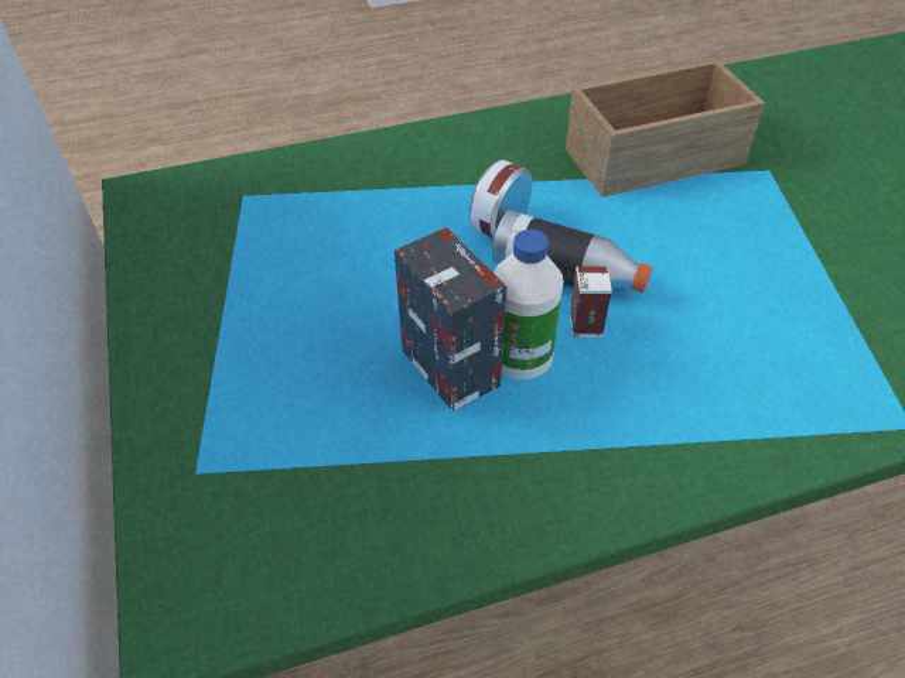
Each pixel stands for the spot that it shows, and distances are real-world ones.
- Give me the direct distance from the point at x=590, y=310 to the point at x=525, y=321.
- ~3.9 inches.
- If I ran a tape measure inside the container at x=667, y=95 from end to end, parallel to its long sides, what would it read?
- ~7.4 inches.
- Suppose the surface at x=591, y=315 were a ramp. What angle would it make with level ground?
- ~90 deg.
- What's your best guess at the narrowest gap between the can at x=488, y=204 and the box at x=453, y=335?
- ~4.9 inches.
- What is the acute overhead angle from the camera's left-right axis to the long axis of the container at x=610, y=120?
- ~19 deg.
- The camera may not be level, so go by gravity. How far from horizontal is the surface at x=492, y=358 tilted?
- ~90 deg.
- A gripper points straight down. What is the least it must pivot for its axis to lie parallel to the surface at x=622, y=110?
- ~0 deg.
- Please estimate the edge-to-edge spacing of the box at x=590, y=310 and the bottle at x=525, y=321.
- ~1.0 inches.
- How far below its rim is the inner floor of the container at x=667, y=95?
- ~3.2 inches.
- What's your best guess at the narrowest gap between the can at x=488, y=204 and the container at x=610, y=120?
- ~3.8 inches.
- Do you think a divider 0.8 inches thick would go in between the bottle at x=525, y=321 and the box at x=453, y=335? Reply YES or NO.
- NO.
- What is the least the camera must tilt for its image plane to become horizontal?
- ~42 deg.
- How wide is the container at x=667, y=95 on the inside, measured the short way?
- ~3.6 inches.
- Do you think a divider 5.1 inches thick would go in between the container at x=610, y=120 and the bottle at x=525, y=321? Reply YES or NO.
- YES.
